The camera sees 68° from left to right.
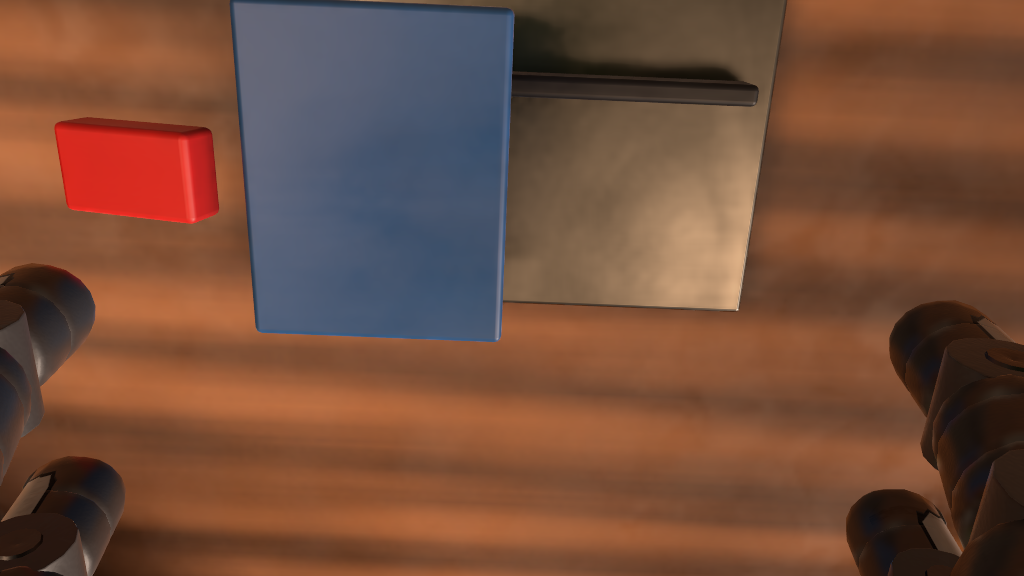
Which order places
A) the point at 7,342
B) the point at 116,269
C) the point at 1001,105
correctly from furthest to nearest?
the point at 116,269, the point at 1001,105, the point at 7,342

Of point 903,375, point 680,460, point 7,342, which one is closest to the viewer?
point 7,342

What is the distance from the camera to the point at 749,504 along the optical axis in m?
0.332

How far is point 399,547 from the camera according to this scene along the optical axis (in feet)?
1.116

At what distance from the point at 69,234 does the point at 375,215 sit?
0.522 ft

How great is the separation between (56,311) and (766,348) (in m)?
0.257

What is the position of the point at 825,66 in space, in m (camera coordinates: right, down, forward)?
(0.111, -0.078, 0.268)

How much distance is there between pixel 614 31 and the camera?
253 mm

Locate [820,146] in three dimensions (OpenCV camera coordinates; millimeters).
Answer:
(113, -52, 278)

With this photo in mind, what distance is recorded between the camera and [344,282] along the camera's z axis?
21.0 centimetres

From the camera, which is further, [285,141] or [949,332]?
[285,141]

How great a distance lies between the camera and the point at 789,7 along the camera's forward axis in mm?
262

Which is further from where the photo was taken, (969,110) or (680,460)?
(680,460)

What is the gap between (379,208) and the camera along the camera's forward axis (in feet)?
0.665

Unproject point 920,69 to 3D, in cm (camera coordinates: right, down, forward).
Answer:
(14.4, -7.7, 26.9)

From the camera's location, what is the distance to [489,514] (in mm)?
334

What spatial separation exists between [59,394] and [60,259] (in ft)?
0.197

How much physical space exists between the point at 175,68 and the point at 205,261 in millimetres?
72

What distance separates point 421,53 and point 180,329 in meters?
0.176

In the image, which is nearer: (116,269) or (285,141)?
(285,141)

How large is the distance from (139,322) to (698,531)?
25.2 centimetres

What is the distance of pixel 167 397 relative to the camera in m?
0.315

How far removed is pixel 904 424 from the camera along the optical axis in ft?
1.042
